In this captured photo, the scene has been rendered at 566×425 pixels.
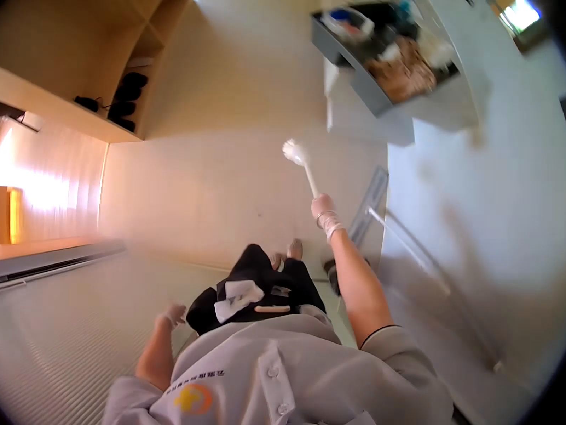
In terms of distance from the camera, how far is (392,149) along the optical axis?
52.18 inches

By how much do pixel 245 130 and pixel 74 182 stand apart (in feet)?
5.731

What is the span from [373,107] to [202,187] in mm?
1208

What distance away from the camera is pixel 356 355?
0.639 ft

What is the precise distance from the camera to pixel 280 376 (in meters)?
0.169

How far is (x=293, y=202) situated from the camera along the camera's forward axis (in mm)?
1442

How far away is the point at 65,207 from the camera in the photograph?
1.319 m

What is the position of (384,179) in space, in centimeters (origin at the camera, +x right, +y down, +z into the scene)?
(72.1, -23.1, 141.1)

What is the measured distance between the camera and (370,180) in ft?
4.574

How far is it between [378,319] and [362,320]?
0.030 m

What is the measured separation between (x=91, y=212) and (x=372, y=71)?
211.8cm

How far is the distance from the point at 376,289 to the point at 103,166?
6.574 ft

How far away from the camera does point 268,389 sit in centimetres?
15.4

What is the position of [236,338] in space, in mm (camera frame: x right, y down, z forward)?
(-56, 161, 238)

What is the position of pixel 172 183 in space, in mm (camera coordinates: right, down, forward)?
(-771, -200, 1369)

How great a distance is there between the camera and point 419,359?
20.6 cm

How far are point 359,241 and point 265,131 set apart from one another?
993 millimetres

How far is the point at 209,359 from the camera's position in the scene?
7.62 inches
